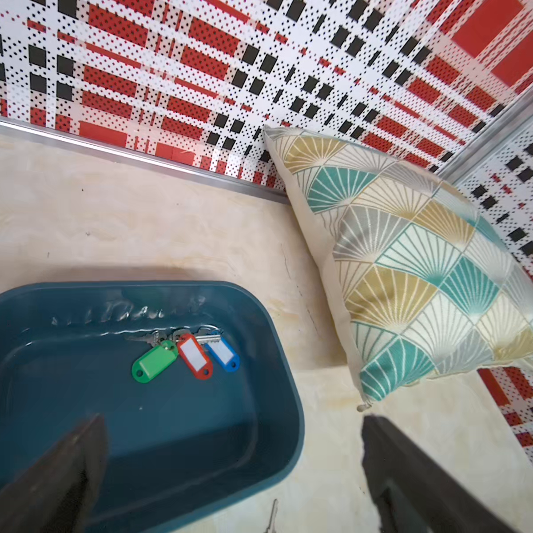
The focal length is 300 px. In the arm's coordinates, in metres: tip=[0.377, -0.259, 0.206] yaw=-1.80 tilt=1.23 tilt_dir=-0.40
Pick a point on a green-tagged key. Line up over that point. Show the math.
Green-tagged key: at (157, 359)
Where the gripper would land: (121, 499)
Error right in the image ≈ 0.010 m
Error up in the image ≈ 0.104 m
Image right, in the arm's axes = (cos(yaw), sin(yaw)) = (cos(-1.80), sin(-1.80)) = (-0.227, -0.974)
Image up, in the arm's axes = (-sin(yaw), cos(yaw)) = (0.974, -0.227)
Move = error right × image right + error up × image up = 0.010 × (-0.227, -0.974) + 0.104 × (0.974, -0.227) = (0.099, -0.033) m
New position = tip + move = (0.377, -0.259) + (0.099, -0.033) = (0.476, -0.292) m
Distance to move = √(0.099² + (-0.033)²) = 0.104 m
Lined up before moving (within 0.02 m)? 0.104 ≥ 0.02, so no
